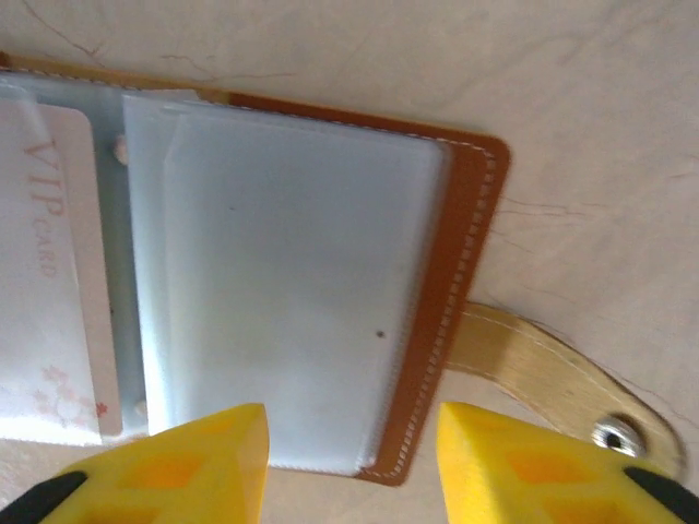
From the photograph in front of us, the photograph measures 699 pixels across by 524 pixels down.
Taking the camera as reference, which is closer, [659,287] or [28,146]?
[28,146]

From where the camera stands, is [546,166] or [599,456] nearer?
[599,456]

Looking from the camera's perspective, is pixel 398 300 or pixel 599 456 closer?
pixel 599 456

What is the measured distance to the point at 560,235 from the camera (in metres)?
0.101

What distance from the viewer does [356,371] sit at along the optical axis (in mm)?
108

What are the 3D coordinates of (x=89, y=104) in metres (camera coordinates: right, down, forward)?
(-0.049, -0.030, 0.081)

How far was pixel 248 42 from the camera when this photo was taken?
0.084 meters

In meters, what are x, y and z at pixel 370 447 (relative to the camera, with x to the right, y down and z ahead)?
(0.007, 0.052, 0.120)

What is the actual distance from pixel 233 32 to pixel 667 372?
14.0 cm

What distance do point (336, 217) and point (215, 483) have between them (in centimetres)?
5.3

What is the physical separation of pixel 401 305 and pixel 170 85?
68mm

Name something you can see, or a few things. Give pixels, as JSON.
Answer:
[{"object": "clear sleeve", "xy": [295, 284]}]

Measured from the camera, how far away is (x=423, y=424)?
0.386 ft

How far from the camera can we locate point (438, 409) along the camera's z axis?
12.5 centimetres

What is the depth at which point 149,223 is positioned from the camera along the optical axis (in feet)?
0.297

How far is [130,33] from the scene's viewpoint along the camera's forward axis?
83mm

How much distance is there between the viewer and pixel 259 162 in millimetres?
85

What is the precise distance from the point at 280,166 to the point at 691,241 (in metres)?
0.098
